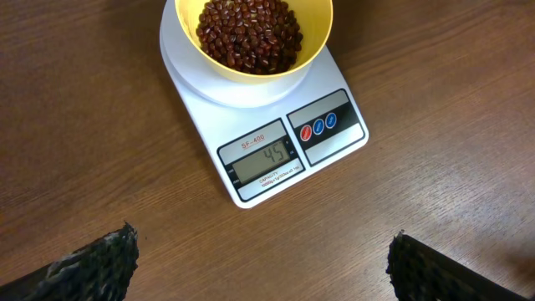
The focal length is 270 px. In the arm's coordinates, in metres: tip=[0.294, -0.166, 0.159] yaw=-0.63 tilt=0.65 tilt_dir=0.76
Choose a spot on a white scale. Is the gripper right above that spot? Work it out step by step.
White scale: pixel (279, 126)
Spot straight below the gripper: (242, 216)
Error right in the picture ≈ 0.033 m
Error up in the picture ≈ 0.084 m
Picture right, in the arm's axes = (cos(yaw), sin(yaw)) = (cos(-0.63), sin(-0.63)) = (0.808, -0.589)
Picture up, in the arm's axes = (-sin(yaw), cos(yaw)) = (0.589, 0.808)
Move = error right × picture right + error up × picture up = 0.033 × (0.808, -0.589) + 0.084 × (0.589, 0.808) = (0.076, 0.048) m
Target = tip + move = (0.294, -0.166) + (0.076, 0.048) = (0.370, -0.118) m
Length of the move = √(0.076² + 0.048²) = 0.090 m
Lined up (within 0.02 m)? 0.090 ≥ 0.02, so no
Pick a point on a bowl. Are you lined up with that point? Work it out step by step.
Bowl: pixel (314, 28)
Spot straight below the gripper: (242, 216)
Error right in the picture ≈ 0.055 m
Error up in the picture ≈ 0.161 m
Picture right, in the arm's axes = (cos(yaw), sin(yaw)) = (cos(-0.63), sin(-0.63)) = (0.808, -0.589)
Picture up, in the arm's axes = (-sin(yaw), cos(yaw)) = (0.589, 0.808)
Move = error right × picture right + error up × picture up = 0.055 × (0.808, -0.589) + 0.161 × (0.589, 0.808) = (0.139, 0.098) m
Target = tip + move = (0.294, -0.166) + (0.139, 0.098) = (0.433, -0.068) m
Length of the move = √(0.139² + 0.098²) = 0.170 m
Lined up (within 0.02 m)? 0.170 ≥ 0.02, so no
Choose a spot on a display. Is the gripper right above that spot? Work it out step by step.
Display: pixel (272, 155)
Spot straight below the gripper: (242, 216)
Error right in the picture ≈ 0.026 m
Error up in the picture ≈ 0.056 m
Picture right, in the arm's axes = (cos(yaw), sin(yaw)) = (cos(-0.63), sin(-0.63)) = (0.808, -0.589)
Picture up, in the arm's axes = (-sin(yaw), cos(yaw)) = (0.589, 0.808)
Move = error right × picture right + error up × picture up = 0.026 × (0.808, -0.589) + 0.056 × (0.589, 0.808) = (0.054, 0.030) m
Target = tip + move = (0.294, -0.166) + (0.054, 0.030) = (0.348, -0.136) m
Length of the move = √(0.054² + 0.030²) = 0.062 m
Lined up (within 0.02 m)? 0.062 ≥ 0.02, so no
